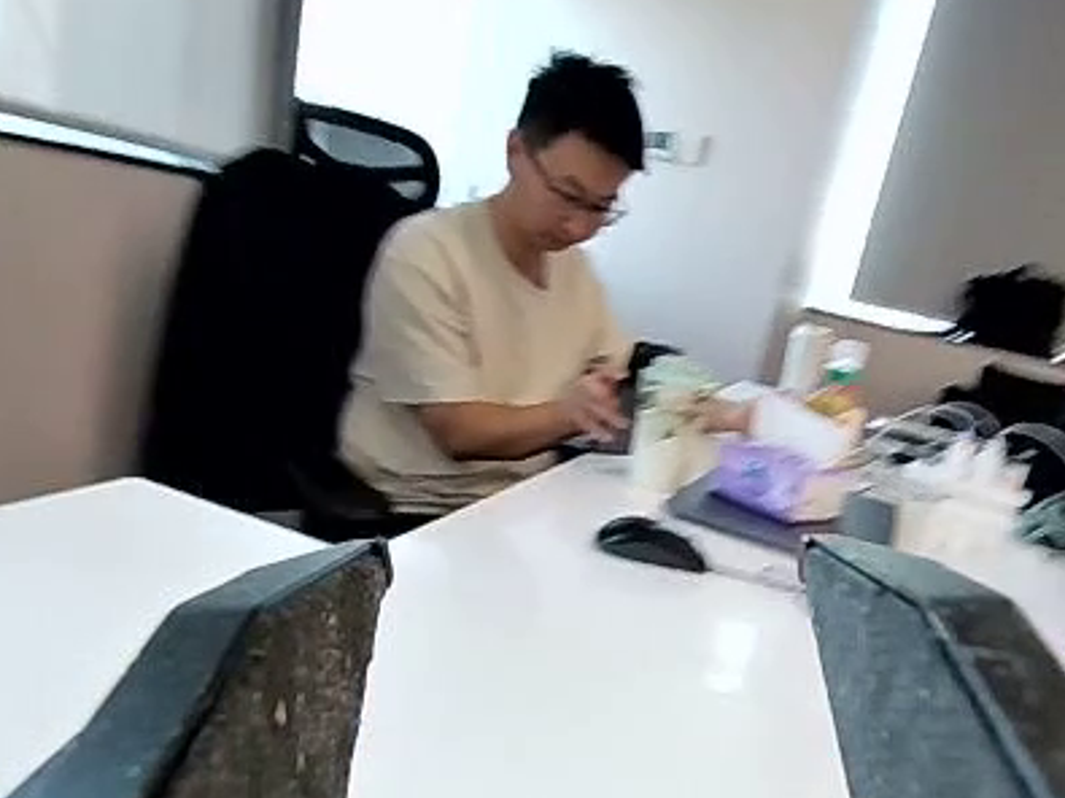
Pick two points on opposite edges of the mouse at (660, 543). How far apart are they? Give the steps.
True size ≈ 9.6 cm
Edges: (598, 528), (703, 554)
Size in the image = √((703 - 598)² + (554 - 528)²) = 108 px
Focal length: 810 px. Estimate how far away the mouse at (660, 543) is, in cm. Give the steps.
Depth = focal length · true size / size in the image = 810 · 9.6 / 108 = 72.0 cm
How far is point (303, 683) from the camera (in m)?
0.078
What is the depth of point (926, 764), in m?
0.069
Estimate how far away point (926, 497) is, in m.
1.172
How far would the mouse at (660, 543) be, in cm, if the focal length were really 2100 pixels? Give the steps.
Depth = focal length · true size / size in the image = 2100 · 9.6 / 108 = 186.7 cm
